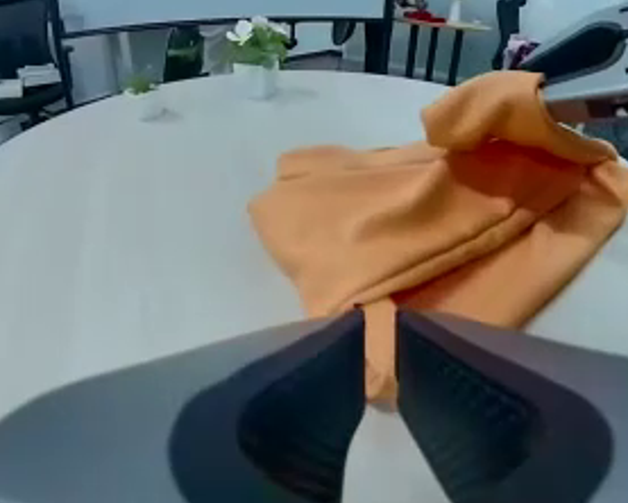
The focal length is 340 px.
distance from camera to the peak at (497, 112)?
The camera is 217 mm from the peak at (497, 112).
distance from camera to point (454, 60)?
The camera is 2480 mm from point (454, 60).
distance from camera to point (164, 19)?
The camera is 915 mm from point (164, 19).
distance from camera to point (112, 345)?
The camera is 223 mm from point (112, 345).
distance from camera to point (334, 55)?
The camera is 4069 mm from point (334, 55).
